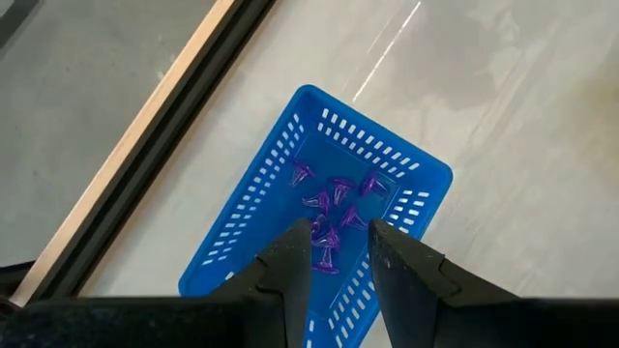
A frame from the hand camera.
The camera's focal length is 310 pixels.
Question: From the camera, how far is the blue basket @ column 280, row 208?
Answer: 9.6 inches

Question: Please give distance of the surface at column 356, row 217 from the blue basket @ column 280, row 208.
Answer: 2.3 inches

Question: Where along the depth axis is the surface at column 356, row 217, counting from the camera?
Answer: 9.6 inches

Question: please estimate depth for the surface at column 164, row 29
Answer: 43.7 inches

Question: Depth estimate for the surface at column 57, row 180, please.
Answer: 42.2 inches

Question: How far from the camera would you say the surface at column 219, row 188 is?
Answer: 9.9 inches

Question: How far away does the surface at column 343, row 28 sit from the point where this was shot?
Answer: 10.3 inches

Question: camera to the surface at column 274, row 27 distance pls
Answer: 10.3 inches

